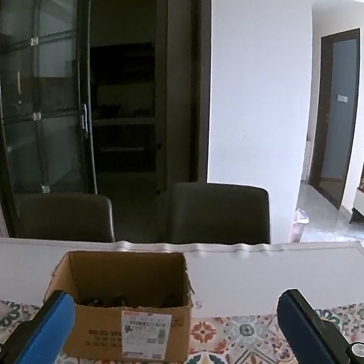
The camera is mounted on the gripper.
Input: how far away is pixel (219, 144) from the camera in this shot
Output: around 157 centimeters
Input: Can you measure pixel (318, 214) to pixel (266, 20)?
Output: around 217 centimeters
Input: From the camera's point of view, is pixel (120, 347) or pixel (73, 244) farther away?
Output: pixel (73, 244)
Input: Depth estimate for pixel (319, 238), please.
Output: around 229 centimeters
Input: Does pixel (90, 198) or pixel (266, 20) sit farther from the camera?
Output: pixel (266, 20)
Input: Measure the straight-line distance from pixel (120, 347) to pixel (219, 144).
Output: around 131 centimeters
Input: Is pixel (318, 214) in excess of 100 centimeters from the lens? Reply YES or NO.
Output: YES
